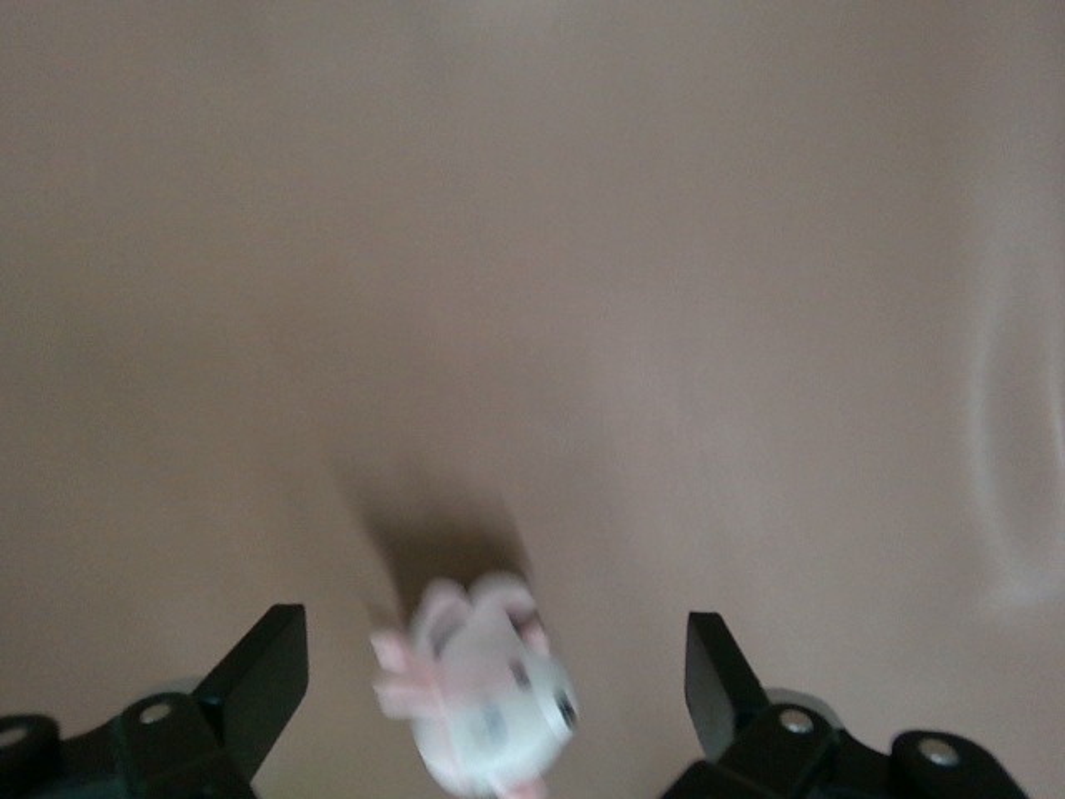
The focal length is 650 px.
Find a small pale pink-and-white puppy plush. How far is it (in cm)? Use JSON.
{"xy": [478, 683], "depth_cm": 45.3}
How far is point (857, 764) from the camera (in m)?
0.102
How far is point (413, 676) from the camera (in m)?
0.466
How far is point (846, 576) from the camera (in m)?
0.564
